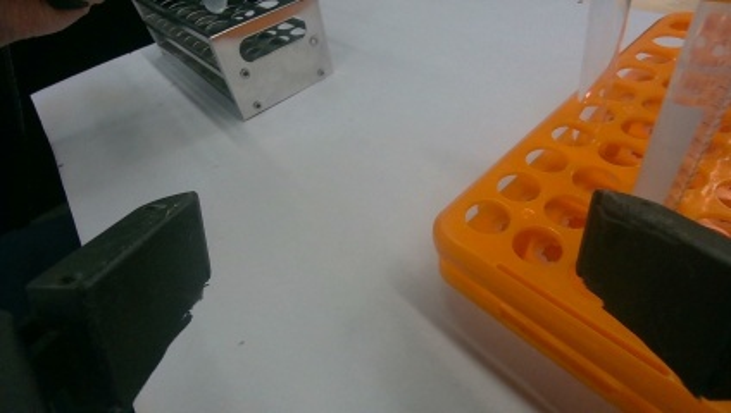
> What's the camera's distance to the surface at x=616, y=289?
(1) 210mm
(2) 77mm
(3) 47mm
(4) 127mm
2
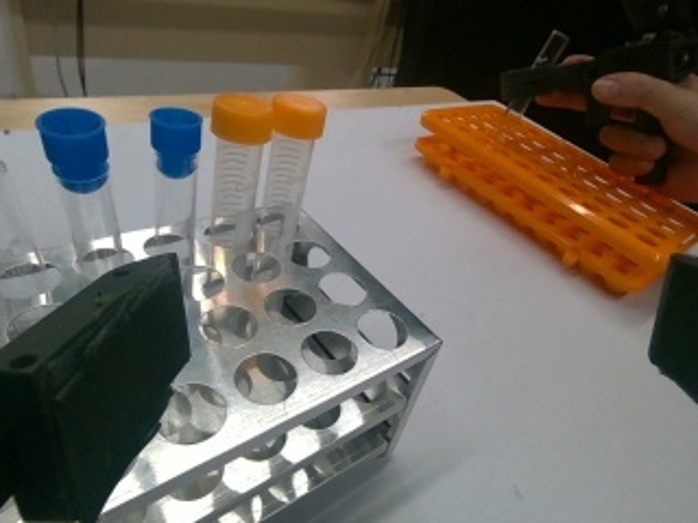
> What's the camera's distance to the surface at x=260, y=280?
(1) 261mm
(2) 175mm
2
